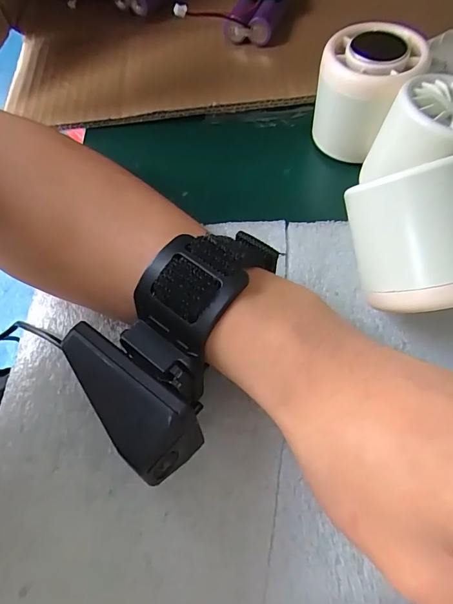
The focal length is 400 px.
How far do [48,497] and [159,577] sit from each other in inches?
2.26

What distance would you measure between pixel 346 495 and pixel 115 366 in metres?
0.094

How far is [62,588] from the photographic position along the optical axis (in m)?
0.156

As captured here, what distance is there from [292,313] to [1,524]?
0.497 ft

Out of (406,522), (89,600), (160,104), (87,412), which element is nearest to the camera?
(406,522)

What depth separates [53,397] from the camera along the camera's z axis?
0.191 meters

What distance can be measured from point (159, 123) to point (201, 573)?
0.866 feet

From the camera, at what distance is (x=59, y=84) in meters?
0.296

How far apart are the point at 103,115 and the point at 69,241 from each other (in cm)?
15.2

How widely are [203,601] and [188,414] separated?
0.239ft

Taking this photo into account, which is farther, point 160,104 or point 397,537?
point 160,104

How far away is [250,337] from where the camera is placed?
136 millimetres

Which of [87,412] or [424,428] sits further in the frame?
[87,412]

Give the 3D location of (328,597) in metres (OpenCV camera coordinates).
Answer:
(0.039, 0.111, 0.150)

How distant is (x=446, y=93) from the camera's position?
0.632 feet

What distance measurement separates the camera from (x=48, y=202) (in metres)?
0.175

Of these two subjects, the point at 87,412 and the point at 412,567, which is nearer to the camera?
the point at 412,567

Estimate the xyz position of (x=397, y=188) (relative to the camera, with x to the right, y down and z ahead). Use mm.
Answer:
(64, -43, 149)

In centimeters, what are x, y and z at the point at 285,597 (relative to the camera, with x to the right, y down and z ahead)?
(2.2, 11.2, 15.1)

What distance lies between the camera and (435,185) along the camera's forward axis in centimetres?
14.6

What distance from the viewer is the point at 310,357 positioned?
13.0 centimetres

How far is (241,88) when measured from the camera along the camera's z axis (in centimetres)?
26.8

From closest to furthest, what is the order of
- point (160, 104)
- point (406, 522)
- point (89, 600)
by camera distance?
1. point (406, 522)
2. point (89, 600)
3. point (160, 104)
